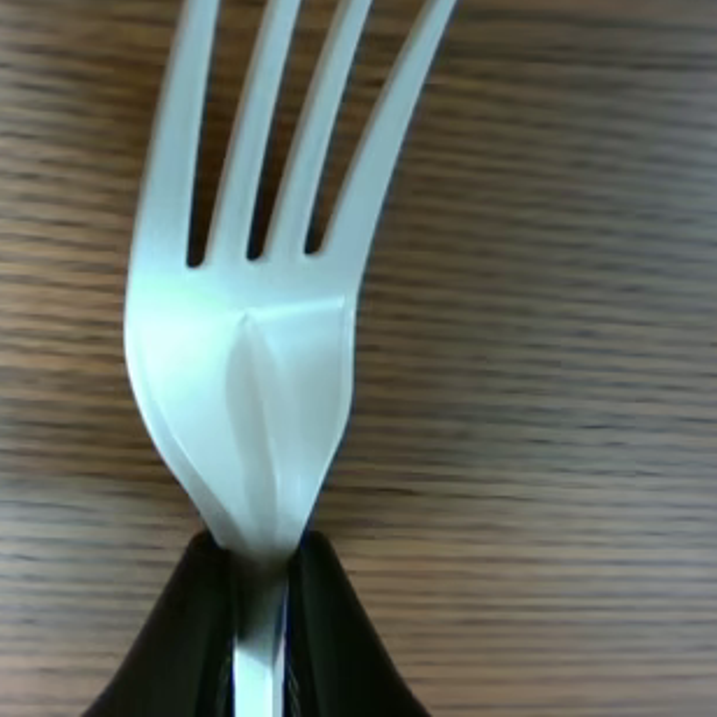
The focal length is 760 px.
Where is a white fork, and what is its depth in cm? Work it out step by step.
Pixel: (240, 324)
Opposite edges: (129, 286), (353, 342)
Span in pixels = √((353 − 129)² + (342 − 286)²) = 231 px
Actual span ≈ 2.7 cm
Depth = focal length × actual span / span in pixels = 760 × 2.7 / 231 = 8.9 cm
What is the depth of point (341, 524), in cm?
10.2
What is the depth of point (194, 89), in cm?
7.8
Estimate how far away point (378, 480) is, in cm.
10.0
